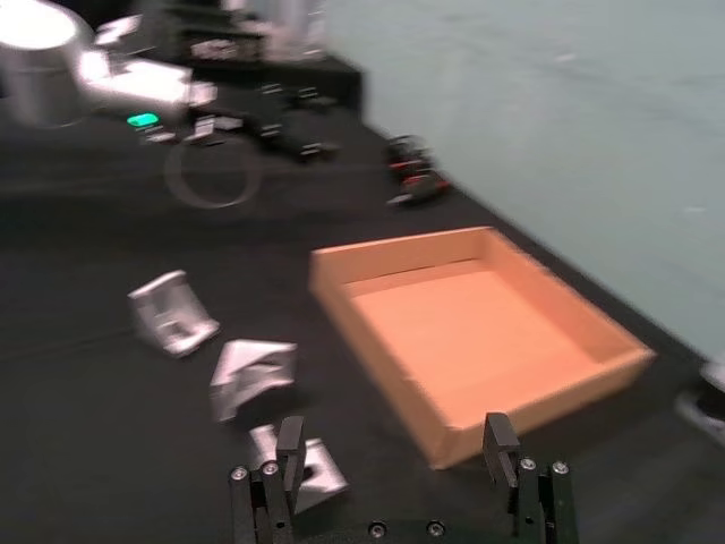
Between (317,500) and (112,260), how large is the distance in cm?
28.4

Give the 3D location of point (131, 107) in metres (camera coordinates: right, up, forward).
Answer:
(-0.206, 0.149, 0.398)

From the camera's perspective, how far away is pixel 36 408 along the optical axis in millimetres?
267

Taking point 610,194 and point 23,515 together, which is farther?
point 610,194

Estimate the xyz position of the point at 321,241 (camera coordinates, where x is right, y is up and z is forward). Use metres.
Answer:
(-0.043, 0.033, 0.476)

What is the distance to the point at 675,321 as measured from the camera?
0.68 metres

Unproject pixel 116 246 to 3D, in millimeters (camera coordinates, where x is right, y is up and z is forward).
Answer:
(-227, 25, 411)

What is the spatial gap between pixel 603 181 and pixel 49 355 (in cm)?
78.8

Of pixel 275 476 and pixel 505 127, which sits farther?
pixel 505 127

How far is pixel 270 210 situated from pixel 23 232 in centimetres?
23.4

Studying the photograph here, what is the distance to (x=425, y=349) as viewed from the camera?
36.6cm

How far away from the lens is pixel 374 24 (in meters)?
1.25

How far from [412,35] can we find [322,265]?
0.95 m

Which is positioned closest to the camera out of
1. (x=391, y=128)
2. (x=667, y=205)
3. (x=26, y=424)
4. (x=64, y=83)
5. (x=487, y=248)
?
(x=26, y=424)

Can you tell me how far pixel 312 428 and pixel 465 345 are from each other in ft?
0.51

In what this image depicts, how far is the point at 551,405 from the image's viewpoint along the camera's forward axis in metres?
0.31

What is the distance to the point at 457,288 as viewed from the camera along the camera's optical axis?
44.7 cm

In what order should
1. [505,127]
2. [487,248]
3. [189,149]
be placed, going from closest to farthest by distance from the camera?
[487,248] < [189,149] < [505,127]

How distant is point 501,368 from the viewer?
1.183 ft

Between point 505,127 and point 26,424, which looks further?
point 505,127

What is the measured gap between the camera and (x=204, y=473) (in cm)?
25.1

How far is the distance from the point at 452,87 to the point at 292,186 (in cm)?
62.1

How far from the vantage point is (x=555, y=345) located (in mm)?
397
